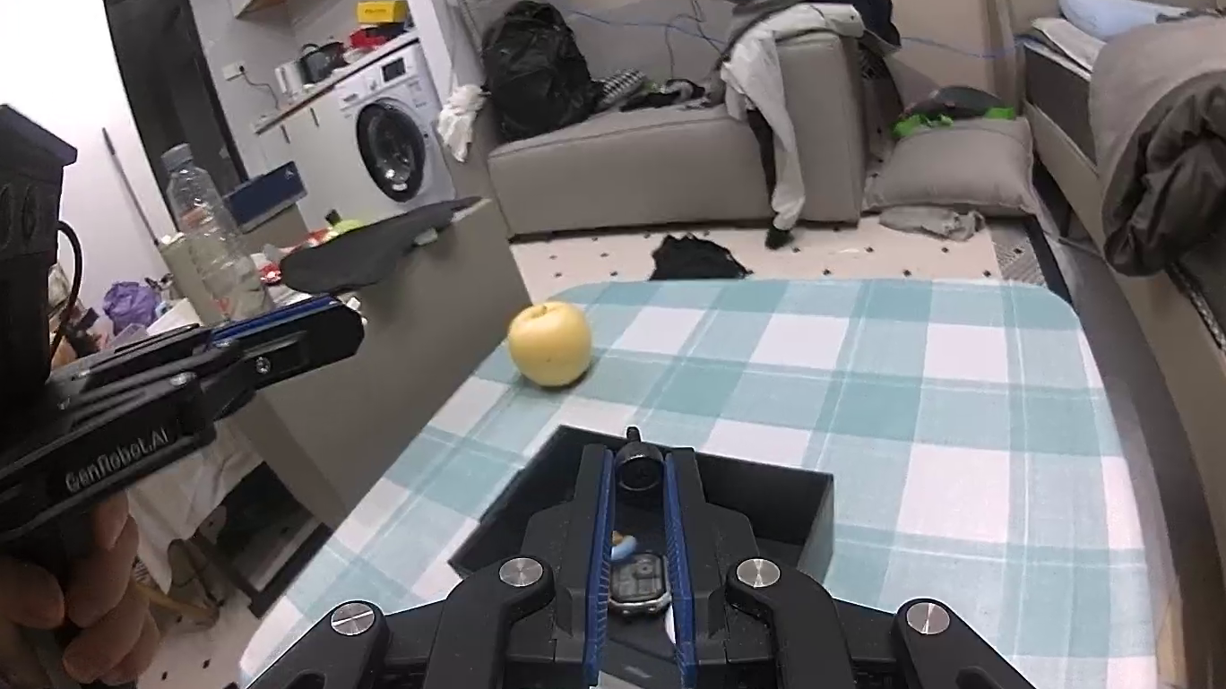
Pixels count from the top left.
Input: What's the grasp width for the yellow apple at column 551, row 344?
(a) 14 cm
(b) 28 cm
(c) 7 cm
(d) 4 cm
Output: (c) 7 cm
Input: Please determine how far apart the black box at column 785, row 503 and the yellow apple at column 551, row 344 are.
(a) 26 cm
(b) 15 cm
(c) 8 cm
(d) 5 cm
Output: (a) 26 cm
